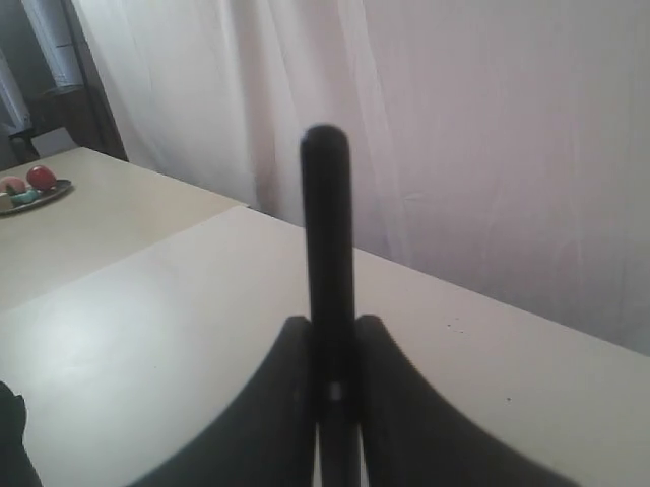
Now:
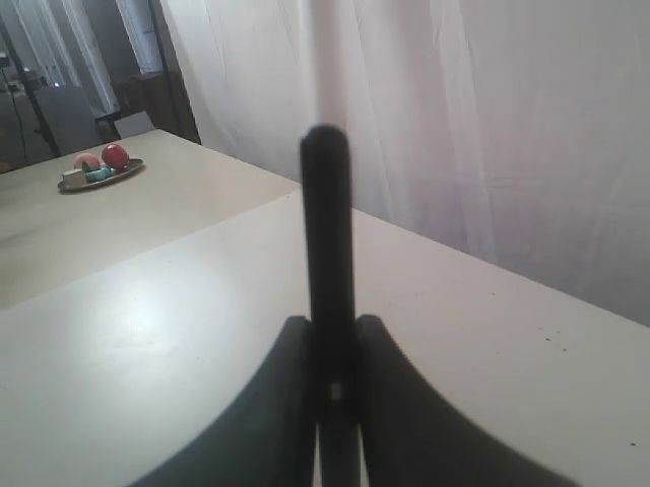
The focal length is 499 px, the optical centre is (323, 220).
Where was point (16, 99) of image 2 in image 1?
out of view
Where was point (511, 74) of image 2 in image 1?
[414, 108]
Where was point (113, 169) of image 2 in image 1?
[40, 192]
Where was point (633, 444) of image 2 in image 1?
[515, 404]
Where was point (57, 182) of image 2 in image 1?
out of view
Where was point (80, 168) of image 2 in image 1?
[5, 192]
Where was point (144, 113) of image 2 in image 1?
[63, 129]
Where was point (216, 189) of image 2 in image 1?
[152, 208]
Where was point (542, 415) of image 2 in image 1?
[449, 388]
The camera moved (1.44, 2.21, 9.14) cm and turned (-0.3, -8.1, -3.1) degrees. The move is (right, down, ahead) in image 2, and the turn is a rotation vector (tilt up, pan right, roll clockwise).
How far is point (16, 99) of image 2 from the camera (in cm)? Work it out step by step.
Match in image 1: out of view, so can't triangulate
Estimated depth ~ 253.6 cm
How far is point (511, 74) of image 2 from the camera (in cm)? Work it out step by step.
Match in image 1: (414, 108)
Lens distortion: small
Without the rotation = (414, 108) rotated by (0.3, 8.1, 3.1) degrees = (496, 108)
Shift in y = 108 - 74 = 34 px
Pixels from centre = 108 - 220 = -112 px
Depth = (focal length * move down - pixels from centre * move ahead) / shift = (499 * 2.21 - (-112) * 9.14) / 34 = (1102.79 - (-1023.68)) / 34 = 2126.47 / 34 = 62.5 cm
